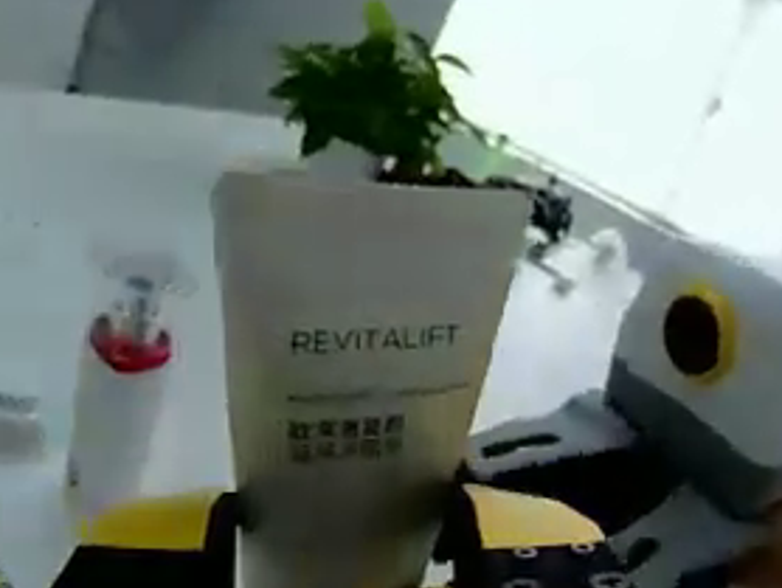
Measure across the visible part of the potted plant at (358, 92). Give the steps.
Physical size: about 32.3 cm
Opposite edges: (271, 92), (448, 92)
Apparent size = 448 - 271 = 177 px
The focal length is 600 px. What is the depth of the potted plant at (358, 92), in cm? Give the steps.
Depth = focal length * physical size / apparent size = 600 * 32.3 / 177 = 109.5 cm
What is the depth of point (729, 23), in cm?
175.5
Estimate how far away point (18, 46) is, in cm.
248.5
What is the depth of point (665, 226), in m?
1.98
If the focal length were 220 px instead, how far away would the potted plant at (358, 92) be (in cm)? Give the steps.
Depth = focal length * physical size / apparent size = 220 * 32.3 / 177 = 40.1 cm
